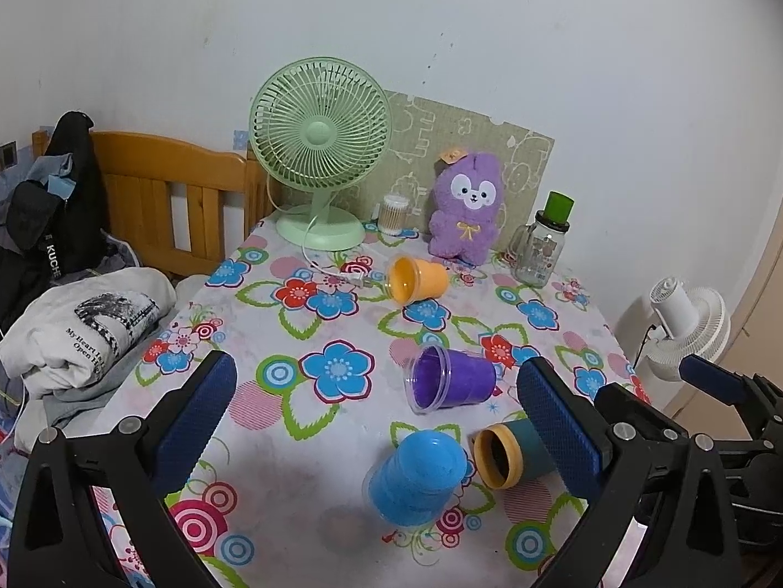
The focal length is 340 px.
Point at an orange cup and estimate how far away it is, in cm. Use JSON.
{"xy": [418, 279], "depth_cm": 46.5}
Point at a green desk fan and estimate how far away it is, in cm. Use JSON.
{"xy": [320, 148], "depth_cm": 47.3}
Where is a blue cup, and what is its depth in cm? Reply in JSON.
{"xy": [416, 476], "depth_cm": 19.5}
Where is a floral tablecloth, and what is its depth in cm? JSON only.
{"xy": [283, 490], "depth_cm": 23.3}
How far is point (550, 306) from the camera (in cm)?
57.4
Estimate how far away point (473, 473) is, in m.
0.274
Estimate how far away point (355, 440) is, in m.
0.295
